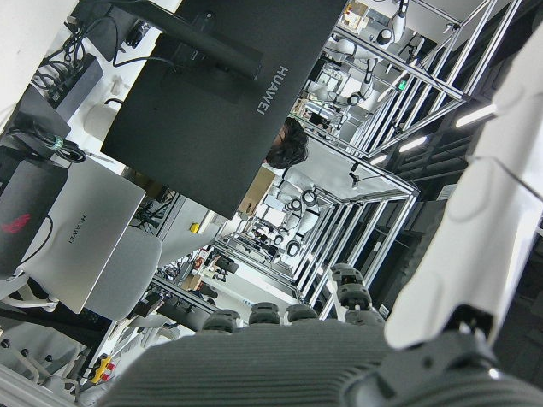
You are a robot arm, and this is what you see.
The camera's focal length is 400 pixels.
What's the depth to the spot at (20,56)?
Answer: Approximately 55.7 centimetres.
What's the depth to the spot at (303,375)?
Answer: Approximately 9.8 centimetres.
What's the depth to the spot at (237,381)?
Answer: Approximately 9.8 centimetres.
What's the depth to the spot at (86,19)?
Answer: Approximately 74.1 centimetres.
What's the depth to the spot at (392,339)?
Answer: Approximately 9.5 centimetres.
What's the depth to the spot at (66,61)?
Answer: Approximately 76.1 centimetres.
